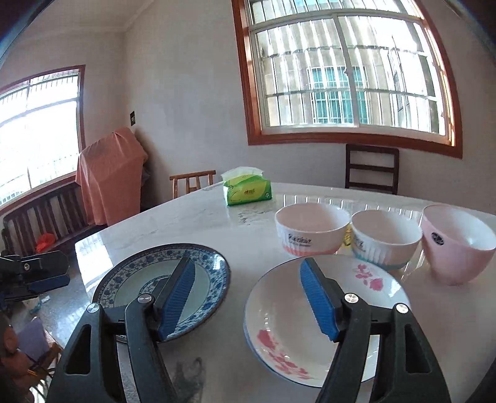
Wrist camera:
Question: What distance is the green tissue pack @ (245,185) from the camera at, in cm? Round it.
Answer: 54 cm

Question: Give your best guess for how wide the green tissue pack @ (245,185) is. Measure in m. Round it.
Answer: 0.13 m

